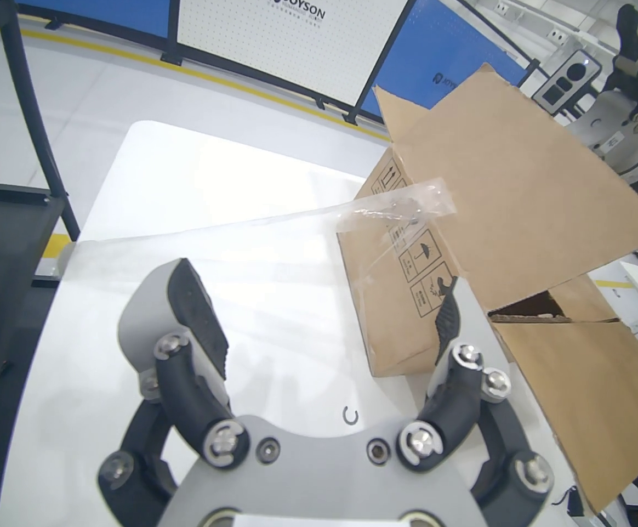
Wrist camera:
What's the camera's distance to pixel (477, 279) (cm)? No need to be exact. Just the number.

21

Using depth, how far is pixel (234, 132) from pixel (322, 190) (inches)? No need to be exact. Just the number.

55

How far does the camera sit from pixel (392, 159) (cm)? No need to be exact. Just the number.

31

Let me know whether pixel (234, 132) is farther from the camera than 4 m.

no

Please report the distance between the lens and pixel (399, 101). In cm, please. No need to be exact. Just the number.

37

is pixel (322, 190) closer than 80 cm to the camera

yes

